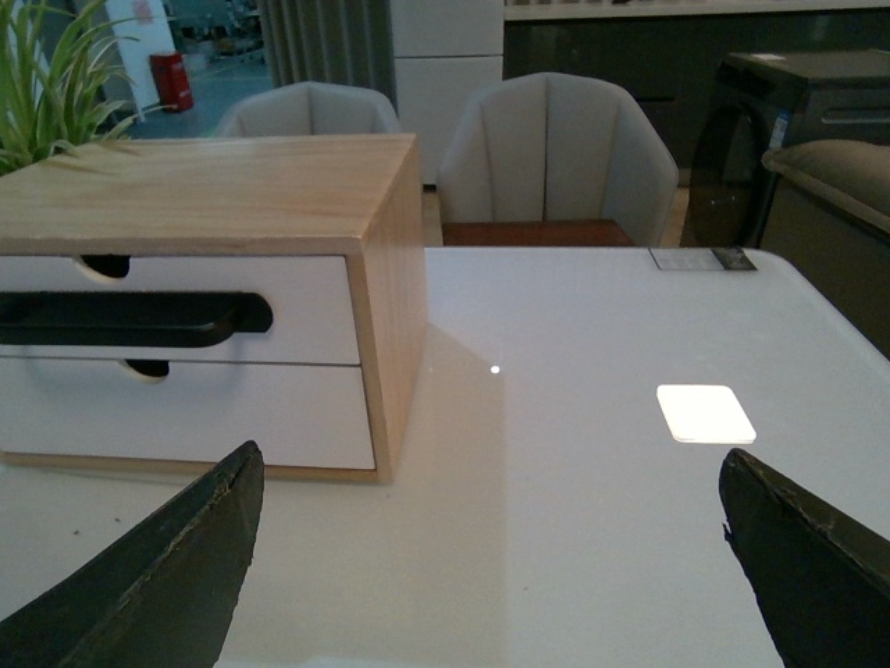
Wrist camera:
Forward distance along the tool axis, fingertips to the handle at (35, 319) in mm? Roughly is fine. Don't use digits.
two hundred thirty-five millimetres
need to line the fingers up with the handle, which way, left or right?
left
